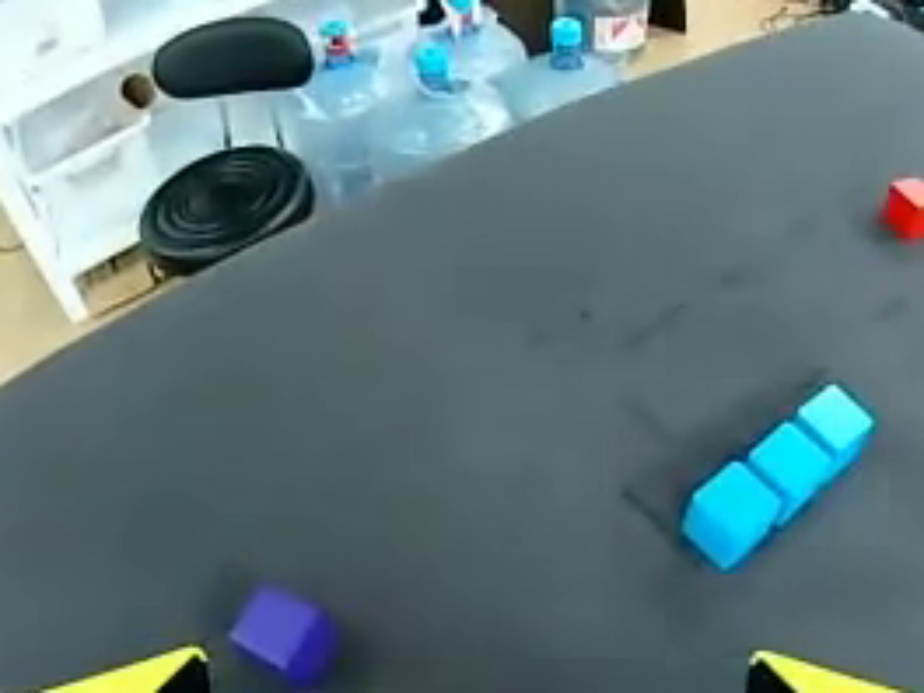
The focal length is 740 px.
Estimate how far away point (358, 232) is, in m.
0.470
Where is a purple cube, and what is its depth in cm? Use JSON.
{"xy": [281, 631], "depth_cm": 27.8}
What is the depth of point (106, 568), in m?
0.329
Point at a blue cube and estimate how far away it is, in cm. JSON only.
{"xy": [733, 516], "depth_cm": 29.5}
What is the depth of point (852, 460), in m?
0.339
